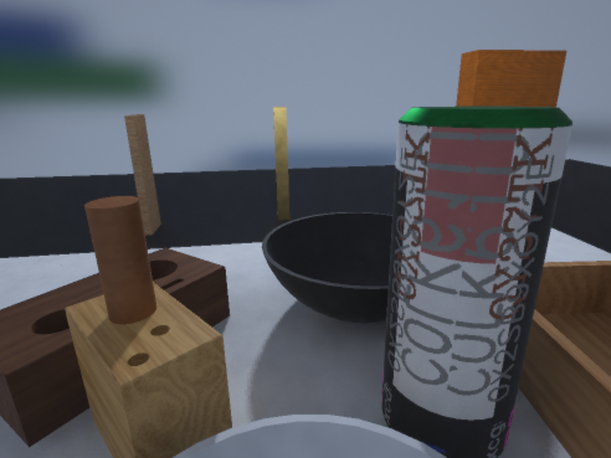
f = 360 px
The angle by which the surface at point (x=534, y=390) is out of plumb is 0 deg.
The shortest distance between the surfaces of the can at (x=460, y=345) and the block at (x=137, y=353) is 6.4 cm.
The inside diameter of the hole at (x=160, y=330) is 0.6 cm.
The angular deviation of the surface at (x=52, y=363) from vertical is 0 deg.
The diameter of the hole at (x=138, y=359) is 0.6 cm.
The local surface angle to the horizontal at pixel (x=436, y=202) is 90 deg.
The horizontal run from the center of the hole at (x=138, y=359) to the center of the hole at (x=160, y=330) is 1.5 cm.
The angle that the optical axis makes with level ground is 20 deg.
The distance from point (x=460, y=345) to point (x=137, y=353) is 10.6 cm.
